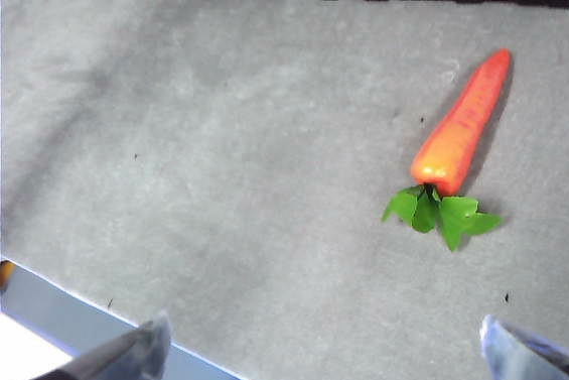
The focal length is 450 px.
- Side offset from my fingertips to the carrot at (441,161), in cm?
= right by 8.2
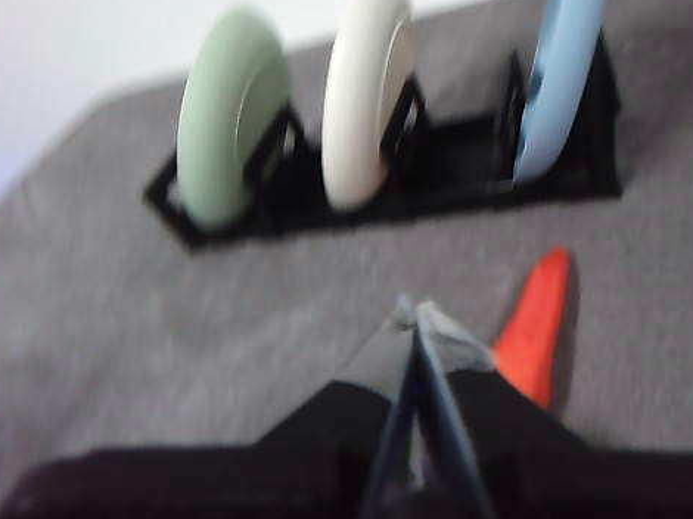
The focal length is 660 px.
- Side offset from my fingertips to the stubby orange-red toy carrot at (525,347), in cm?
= right by 6.1
